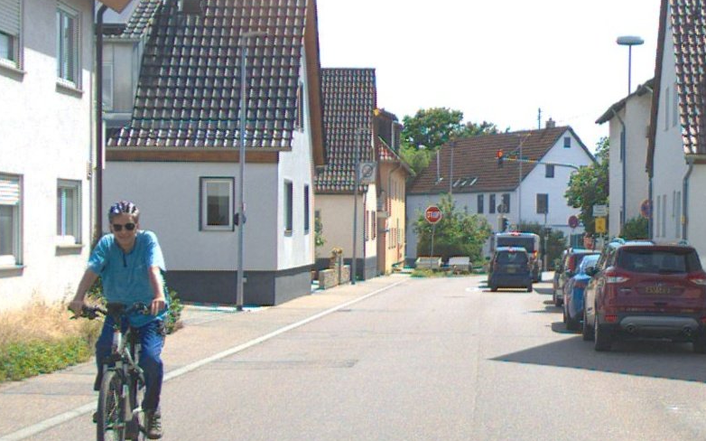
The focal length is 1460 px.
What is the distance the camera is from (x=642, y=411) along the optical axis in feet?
45.0

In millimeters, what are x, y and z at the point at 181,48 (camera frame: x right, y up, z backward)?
(-4646, 4462, -40635)

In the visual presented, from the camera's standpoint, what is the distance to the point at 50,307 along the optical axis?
20676mm

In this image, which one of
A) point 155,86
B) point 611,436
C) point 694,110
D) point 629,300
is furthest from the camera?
point 155,86

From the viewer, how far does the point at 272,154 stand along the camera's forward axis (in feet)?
126

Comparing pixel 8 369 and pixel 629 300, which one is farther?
pixel 629 300

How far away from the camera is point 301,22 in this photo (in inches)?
1613

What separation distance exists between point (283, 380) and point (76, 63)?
9426mm

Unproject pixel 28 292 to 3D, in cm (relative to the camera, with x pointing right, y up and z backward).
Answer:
(-476, -101, -2221)

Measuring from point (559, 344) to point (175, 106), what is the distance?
18.5m

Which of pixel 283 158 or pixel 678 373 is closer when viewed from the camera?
pixel 678 373

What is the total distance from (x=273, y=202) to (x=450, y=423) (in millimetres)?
25981

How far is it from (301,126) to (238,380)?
85.8ft

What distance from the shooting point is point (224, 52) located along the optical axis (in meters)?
40.4

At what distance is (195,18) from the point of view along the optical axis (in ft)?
135

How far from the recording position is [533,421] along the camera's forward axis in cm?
1279

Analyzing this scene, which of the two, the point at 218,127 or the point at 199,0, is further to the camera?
the point at 199,0

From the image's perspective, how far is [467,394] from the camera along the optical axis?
50.0 ft

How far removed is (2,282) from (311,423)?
31.0 feet

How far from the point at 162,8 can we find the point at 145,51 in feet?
5.06

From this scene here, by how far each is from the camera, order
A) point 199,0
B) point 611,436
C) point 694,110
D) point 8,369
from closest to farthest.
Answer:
point 611,436
point 8,369
point 694,110
point 199,0

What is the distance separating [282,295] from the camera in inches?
1561

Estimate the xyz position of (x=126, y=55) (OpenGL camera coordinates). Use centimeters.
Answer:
(-589, 413, -3938)
